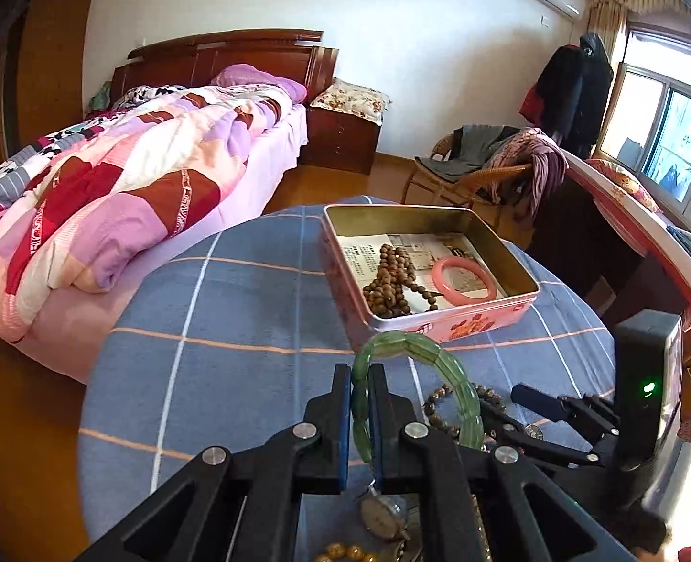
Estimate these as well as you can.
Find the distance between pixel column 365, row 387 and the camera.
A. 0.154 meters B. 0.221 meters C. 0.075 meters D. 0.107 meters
D
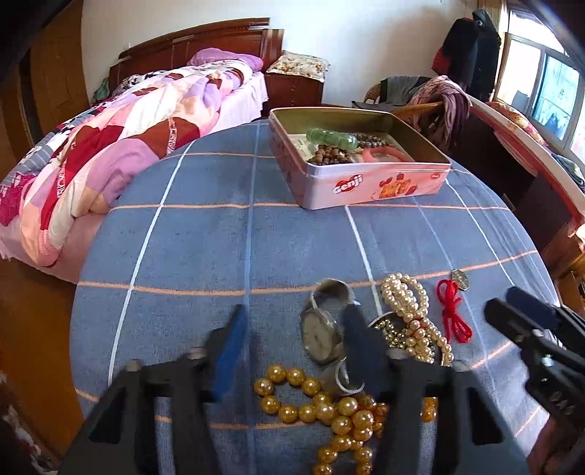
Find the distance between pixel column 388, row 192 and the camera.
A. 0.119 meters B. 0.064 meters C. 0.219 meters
C
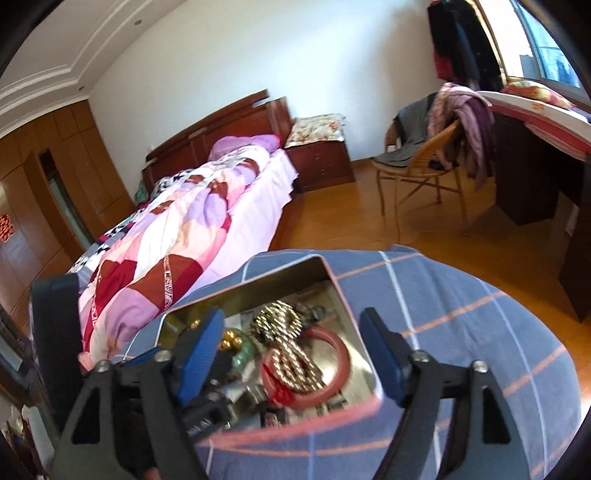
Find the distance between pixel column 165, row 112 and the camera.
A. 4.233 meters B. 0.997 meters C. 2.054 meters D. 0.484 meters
C
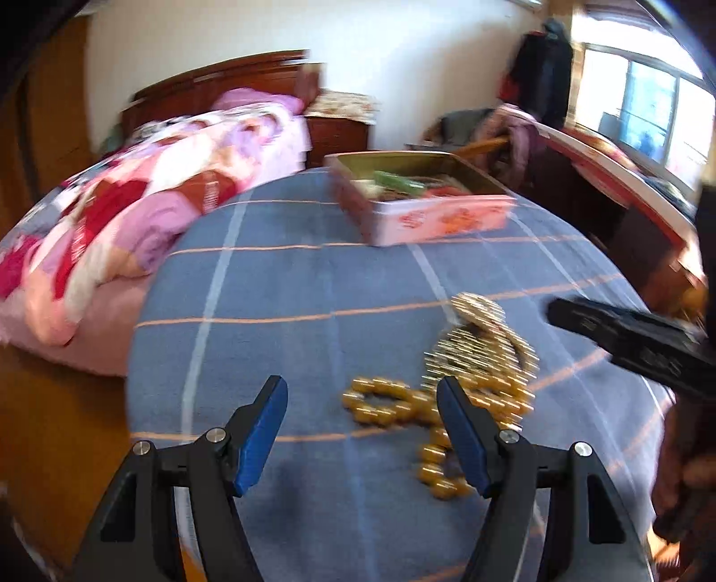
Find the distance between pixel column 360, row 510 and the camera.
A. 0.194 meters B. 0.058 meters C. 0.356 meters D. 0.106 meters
D
